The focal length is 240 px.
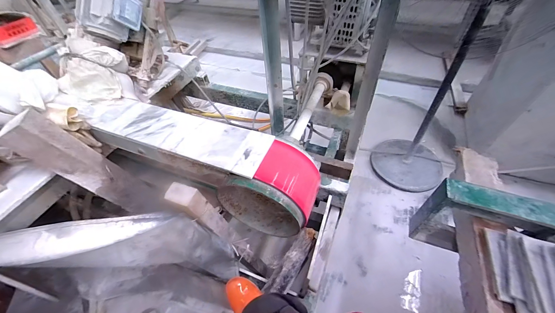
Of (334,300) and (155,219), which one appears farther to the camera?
(334,300)

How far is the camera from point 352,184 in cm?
136.7

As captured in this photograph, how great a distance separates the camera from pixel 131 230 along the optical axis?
630mm

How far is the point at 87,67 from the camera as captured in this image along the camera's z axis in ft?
2.61

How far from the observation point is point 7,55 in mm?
1483

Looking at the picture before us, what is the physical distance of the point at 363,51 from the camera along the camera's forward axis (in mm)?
970

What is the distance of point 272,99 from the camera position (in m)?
1.06

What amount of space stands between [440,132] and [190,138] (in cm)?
177.5

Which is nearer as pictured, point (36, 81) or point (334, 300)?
point (36, 81)

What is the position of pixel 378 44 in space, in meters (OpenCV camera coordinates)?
(0.303, -0.336, 0.720)

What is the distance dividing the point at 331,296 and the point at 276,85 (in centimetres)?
94.8

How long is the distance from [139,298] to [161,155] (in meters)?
0.91

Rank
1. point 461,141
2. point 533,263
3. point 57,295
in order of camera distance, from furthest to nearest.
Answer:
point 461,141 → point 57,295 → point 533,263

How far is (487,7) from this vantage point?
85.1cm

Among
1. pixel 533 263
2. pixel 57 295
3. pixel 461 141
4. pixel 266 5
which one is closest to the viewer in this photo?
pixel 533 263

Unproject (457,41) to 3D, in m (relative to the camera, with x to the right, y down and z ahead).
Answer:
(0.797, -0.510, 1.060)

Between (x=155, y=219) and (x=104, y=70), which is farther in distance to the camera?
(x=104, y=70)

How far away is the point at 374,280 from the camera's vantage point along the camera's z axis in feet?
3.70

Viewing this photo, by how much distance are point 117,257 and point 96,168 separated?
0.30 metres

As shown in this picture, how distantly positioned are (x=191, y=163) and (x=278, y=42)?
546 mm

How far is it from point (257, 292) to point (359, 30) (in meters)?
0.99

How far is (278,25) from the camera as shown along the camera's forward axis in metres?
0.84

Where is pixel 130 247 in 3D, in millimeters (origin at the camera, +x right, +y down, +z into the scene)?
(-478, 297, 777)
